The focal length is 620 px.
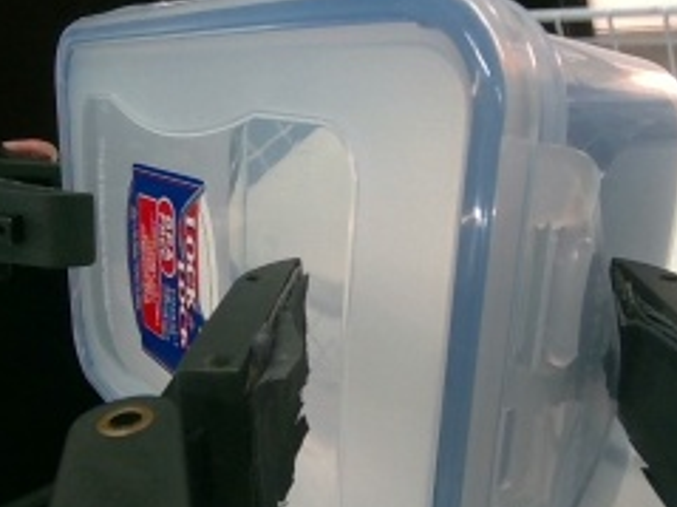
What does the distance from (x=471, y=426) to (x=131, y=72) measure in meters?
0.161

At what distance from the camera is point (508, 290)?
7.7cm

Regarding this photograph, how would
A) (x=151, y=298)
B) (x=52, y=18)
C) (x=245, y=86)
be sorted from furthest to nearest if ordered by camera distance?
(x=52, y=18) > (x=151, y=298) > (x=245, y=86)

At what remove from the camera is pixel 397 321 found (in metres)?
0.088

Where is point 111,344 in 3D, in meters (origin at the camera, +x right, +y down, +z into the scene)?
(-0.076, 0.031, 0.218)

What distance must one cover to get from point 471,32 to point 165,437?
0.058 meters

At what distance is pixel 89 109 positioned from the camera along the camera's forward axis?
0.225 m

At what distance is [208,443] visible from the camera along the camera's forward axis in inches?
2.83

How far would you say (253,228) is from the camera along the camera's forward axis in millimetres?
140

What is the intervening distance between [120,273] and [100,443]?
0.508 feet

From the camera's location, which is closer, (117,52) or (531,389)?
(531,389)

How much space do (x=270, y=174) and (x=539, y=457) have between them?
7.6 centimetres

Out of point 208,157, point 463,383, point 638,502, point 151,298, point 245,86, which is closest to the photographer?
point 463,383

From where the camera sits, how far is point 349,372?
3.90 inches

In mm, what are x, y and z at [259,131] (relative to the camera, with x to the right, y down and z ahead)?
(-16, -25, 133)

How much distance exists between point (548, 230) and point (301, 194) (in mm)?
50

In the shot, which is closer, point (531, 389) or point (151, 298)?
point (531, 389)

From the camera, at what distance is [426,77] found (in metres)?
0.082

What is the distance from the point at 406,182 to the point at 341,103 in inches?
0.77

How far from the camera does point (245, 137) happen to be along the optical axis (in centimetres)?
14.0

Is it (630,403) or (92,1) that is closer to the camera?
(630,403)

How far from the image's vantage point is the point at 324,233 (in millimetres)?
107

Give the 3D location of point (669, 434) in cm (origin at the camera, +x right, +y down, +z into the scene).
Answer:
(4.4, 2.4, 7.7)
